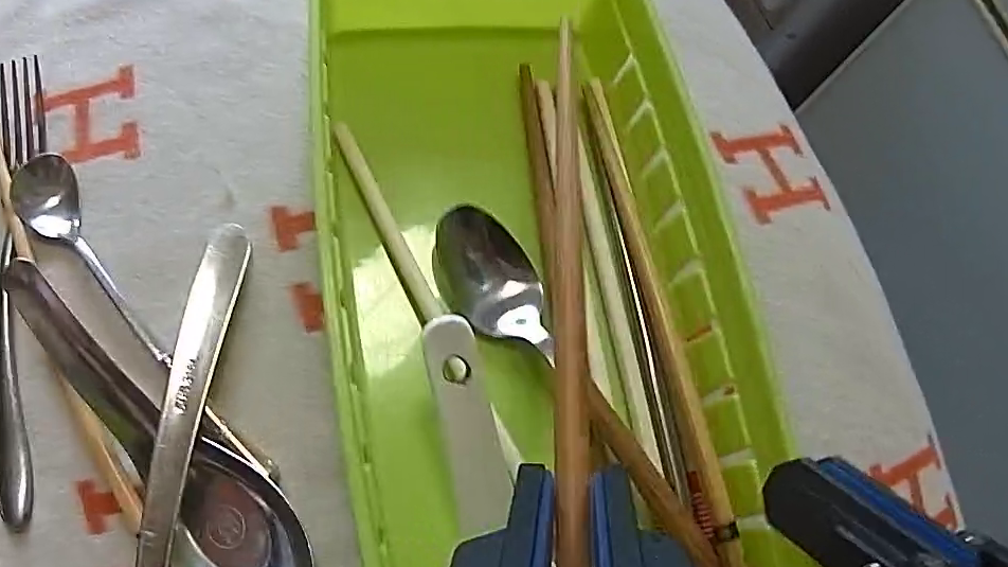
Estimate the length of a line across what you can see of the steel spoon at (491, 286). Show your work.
Real span ~ 5.0 cm
Opposite edges: (443, 214), (534, 350)
Span in pixels = sqrt((534 - 443)**2 + (350 - 214)**2) = 164 px
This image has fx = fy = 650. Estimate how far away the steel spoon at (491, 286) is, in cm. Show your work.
Depth = focal length * real span / span in pixels = 650 * 5.0 / 164 = 19.8 cm
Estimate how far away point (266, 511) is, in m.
0.159
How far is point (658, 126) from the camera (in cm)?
21.6
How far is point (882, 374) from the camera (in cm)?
25.0
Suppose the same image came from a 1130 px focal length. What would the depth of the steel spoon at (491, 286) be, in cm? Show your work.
Depth = focal length * real span / span in pixels = 1130 * 5.0 / 164 = 34.5 cm
